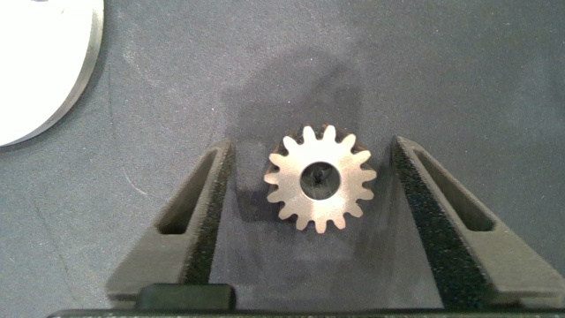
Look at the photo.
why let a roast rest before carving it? Resting helps the meat hold on to its juices when it's cut.
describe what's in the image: A small metal gear sits on a dark surface between two gripper fingers, with part of a white rounded object at the top left.
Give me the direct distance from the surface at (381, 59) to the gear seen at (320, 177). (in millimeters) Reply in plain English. The gear seen at (320, 177) lies at a distance from the surface at (381, 59) of about 56 mm.
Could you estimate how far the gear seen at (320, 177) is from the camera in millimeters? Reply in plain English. The gear seen at (320, 177) has a depth from the camera of 123 mm.
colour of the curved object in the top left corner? White
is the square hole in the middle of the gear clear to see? The hole in the middle of the gear is round, not square.
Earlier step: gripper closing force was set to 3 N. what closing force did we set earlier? The closing force was set to 3 N.
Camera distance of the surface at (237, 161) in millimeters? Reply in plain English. The surface at (237, 161) is at a depth of 131 mm.
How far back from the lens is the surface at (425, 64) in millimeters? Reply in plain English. The distance between the camera and the surface at (425, 64) comes out to 120 mm.
